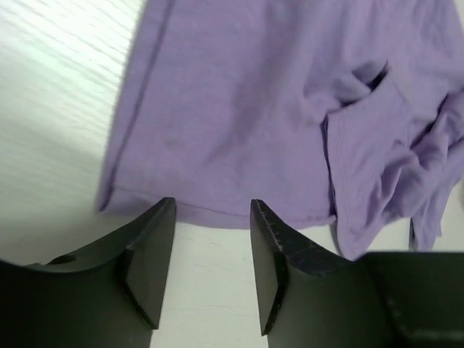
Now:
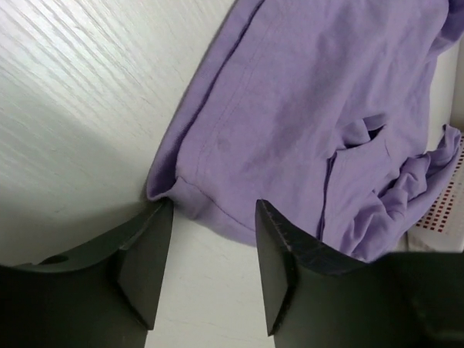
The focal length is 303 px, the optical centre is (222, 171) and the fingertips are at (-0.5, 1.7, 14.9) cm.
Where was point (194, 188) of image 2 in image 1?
[143, 195]
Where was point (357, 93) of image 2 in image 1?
[330, 50]
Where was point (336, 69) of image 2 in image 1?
[289, 35]
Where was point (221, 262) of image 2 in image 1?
[213, 250]
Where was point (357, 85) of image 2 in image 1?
[328, 42]
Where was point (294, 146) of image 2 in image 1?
[256, 127]
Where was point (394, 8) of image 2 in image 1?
out of view
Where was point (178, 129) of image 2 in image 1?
[116, 144]
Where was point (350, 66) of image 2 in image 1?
[304, 27]
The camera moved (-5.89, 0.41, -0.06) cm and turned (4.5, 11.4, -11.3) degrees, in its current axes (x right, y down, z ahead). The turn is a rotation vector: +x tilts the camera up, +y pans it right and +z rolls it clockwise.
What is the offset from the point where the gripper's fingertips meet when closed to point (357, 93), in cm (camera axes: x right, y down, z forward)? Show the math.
Same point in image 1: (330, 50)
Lens distortion: small
With the camera's turn undone = (330, 50) rotated by (-4.5, -11.4, 11.3) degrees = (282, 98)
Shift in x = 282 - 357 = -75 px
Pixels from centre = 282 - 222 = 60 px
Depth = (focal length * move right - pixels from centre * move ahead) / shift = (303 * (-5.89) - 60 * (-0.06)) / (-75) = (-1784.67 - (-3.6)) / (-75) = -1781.07 / (-75) = 23.7 cm
Right of the camera = (x - centre x) * depth / focal length = (357 - 222) * 23.7 / 303 = 10.6 cm
Down from the camera = (y - centre y) * depth / focal length = (93 - 171) * 23.7 / 303 = -6.1 cm
From the fingertips = (right, down, depth) - fingertips = (10.6, -6.1, 23.7) - (-0.5, 1.7, 14.9) = (11.1, -7.8, 8.8) cm
Would the fingertips close on that exact spot? no
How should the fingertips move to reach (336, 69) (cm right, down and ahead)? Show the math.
Same point in image 1: (289, 35)
Lens distortion: small
With the camera's turn undone = (289, 35) rotated by (-4.5, -11.4, 11.3) degrees = (248, 75)
Shift in x = 248 - 336 = -88 px
Pixels from centre = 248 - 222 = 26 px
Depth = (focal length * move right - pixels from centre * move ahead) / shift = (303 * (-5.89) - 26 * (-0.06)) / (-88) = (-1784.67 - (-1.56)) / (-88) = -1783.11 / (-88) = 20.3 cm
Right of the camera = (x - centre x) * depth / focal length = (336 - 222) * 20.3 / 303 = 7.6 cm
Down from the camera = (y - centre y) * depth / focal length = (69 - 171) * 20.3 / 303 = -6.8 cm
From the fingertips = (right, down, depth) - fingertips = (7.6, -6.8, 20.3) - (-0.5, 1.7, 14.9) = (8.1, -8.5, 5.4) cm
Would the fingertips close on that exact spot? no
